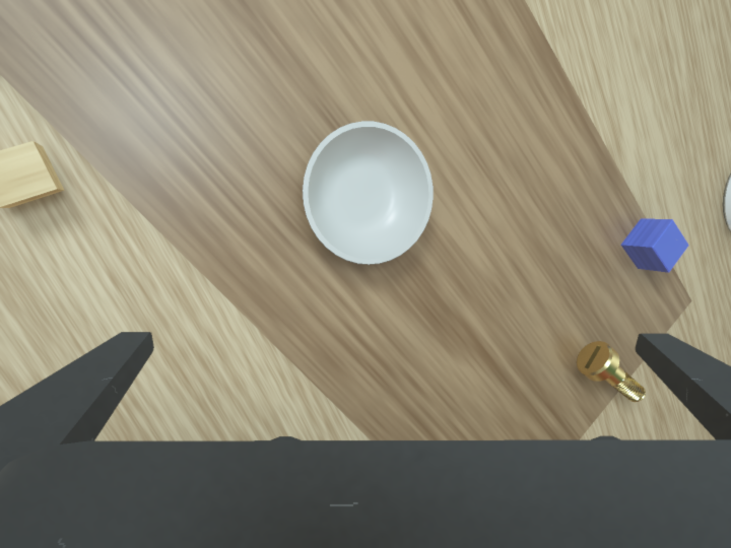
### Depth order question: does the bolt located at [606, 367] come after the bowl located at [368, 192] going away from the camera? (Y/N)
Y

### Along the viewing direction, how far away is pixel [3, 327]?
10.1 in.

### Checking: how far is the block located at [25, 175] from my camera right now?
9.2 in from the camera.

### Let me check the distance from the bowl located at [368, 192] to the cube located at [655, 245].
Around 9.1 in.

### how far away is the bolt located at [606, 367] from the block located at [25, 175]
They're about 15.3 in apart.

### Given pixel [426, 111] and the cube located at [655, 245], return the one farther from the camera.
the cube located at [655, 245]

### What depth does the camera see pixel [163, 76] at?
Roughly 10.6 in.

